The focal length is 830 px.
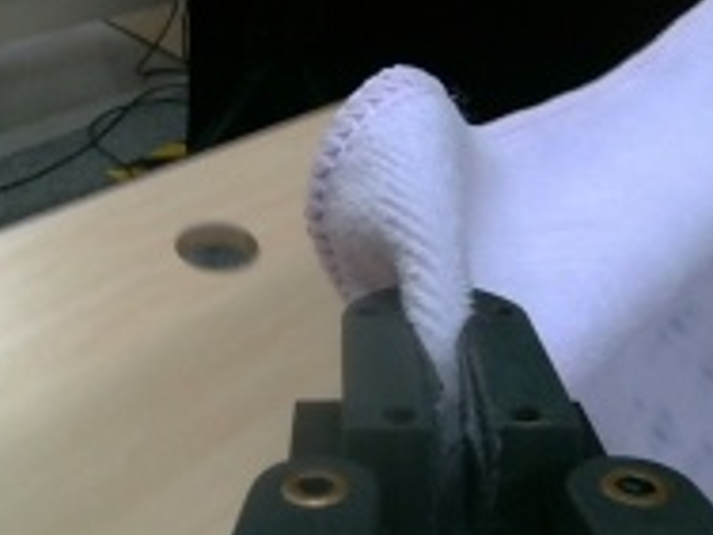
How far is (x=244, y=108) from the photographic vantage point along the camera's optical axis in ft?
4.850

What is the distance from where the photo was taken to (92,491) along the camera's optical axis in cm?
34.0

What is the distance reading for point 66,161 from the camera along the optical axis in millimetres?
1718

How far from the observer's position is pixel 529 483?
0.251ft

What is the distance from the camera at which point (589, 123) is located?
17.3 cm

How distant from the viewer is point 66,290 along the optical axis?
436mm

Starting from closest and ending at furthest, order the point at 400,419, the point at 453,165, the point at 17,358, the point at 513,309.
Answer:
the point at 400,419 → the point at 513,309 → the point at 453,165 → the point at 17,358

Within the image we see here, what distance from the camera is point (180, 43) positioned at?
2076mm

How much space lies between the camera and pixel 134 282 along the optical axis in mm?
450

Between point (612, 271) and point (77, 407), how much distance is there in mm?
294

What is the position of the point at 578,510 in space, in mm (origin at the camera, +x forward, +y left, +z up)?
(67, -18, -20)

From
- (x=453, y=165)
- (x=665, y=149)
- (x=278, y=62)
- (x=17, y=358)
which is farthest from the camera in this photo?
(x=278, y=62)

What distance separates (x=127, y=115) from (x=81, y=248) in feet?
5.023

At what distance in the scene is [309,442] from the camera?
0.283 feet

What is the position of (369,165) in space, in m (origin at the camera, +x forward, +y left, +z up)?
(0.123, -0.002, 0.015)

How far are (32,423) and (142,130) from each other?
1598 mm

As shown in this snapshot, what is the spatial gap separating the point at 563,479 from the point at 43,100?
1.983m

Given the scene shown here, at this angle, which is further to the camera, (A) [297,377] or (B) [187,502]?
(A) [297,377]

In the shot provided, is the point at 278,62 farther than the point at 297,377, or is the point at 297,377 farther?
the point at 278,62

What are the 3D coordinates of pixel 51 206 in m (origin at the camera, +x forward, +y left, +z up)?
(1.579, 0.586, 0.115)

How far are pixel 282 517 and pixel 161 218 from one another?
1.484 ft

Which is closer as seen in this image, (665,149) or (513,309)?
(513,309)

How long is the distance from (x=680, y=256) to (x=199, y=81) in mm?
1420
